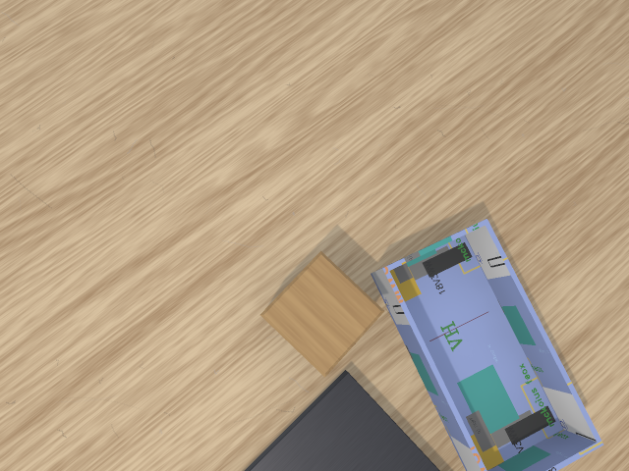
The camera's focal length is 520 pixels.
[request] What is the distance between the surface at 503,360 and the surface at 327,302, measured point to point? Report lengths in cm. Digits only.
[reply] 11.6
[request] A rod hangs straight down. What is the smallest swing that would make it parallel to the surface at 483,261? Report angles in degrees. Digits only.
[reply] 1
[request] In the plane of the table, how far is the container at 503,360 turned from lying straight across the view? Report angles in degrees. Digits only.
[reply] 65
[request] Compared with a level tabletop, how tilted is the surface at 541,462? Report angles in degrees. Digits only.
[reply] 90
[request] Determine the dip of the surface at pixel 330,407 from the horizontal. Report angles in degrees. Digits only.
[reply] 0
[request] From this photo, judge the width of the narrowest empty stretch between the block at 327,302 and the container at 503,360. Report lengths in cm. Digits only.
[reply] 1.0
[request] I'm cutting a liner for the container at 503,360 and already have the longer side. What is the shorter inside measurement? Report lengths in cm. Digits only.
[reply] 5.7
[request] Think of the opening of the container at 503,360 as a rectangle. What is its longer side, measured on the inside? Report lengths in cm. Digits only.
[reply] 12.1
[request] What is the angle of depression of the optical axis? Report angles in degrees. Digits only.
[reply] 80
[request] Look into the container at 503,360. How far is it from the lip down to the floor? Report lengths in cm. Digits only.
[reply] 3.1
